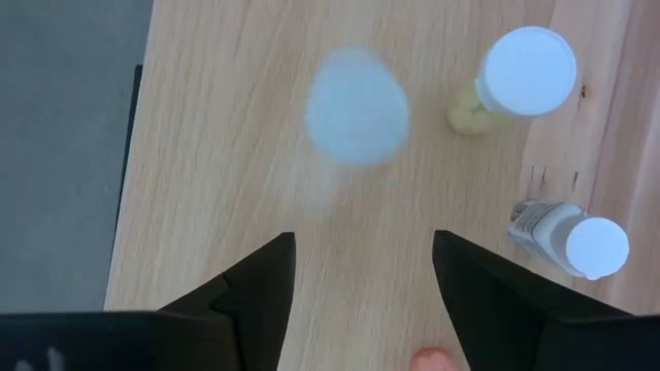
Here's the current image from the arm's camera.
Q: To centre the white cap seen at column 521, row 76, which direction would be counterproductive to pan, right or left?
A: Left.
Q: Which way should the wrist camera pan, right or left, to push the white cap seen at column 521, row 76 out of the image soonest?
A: Left.
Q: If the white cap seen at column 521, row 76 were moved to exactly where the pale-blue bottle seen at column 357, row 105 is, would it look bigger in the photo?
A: No.
